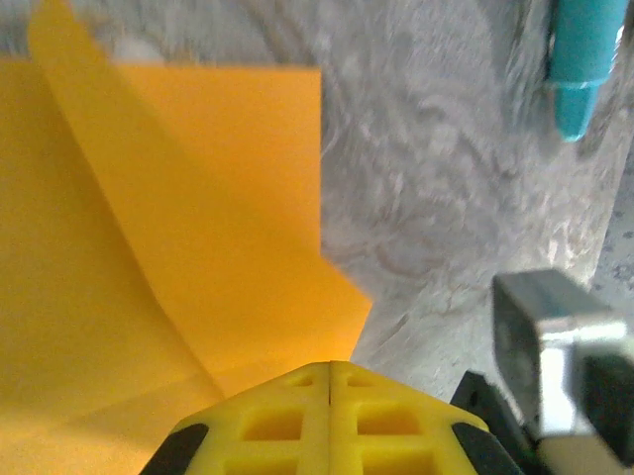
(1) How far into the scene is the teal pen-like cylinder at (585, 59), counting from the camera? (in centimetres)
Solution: approx. 21.8 centimeters
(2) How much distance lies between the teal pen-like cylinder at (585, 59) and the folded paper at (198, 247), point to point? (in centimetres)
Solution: approx. 24.0 centimeters
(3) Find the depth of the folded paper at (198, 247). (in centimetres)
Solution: approx. 10.2 centimeters
